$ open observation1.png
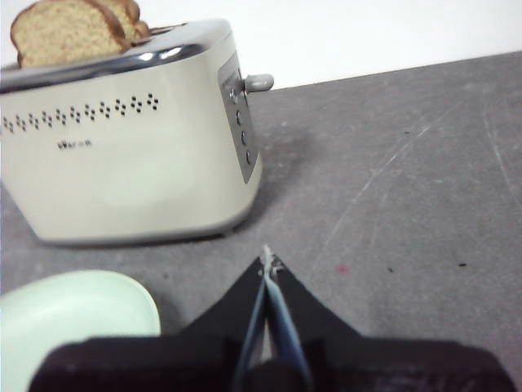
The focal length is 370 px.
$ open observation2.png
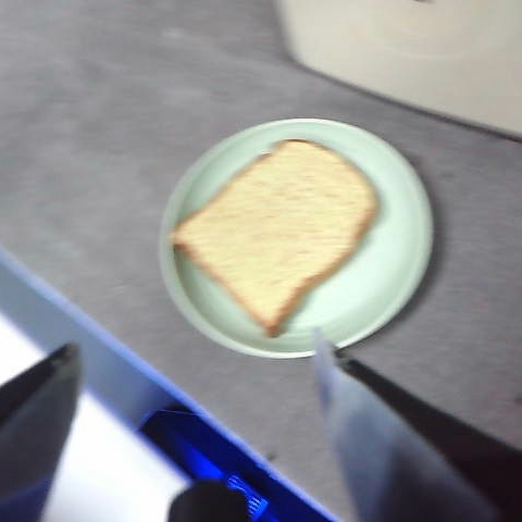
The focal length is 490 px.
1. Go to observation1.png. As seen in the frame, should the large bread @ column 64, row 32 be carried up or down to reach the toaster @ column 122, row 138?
down
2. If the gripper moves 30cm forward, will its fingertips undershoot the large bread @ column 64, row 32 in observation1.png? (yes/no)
No
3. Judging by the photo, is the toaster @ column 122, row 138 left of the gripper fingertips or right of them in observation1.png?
left
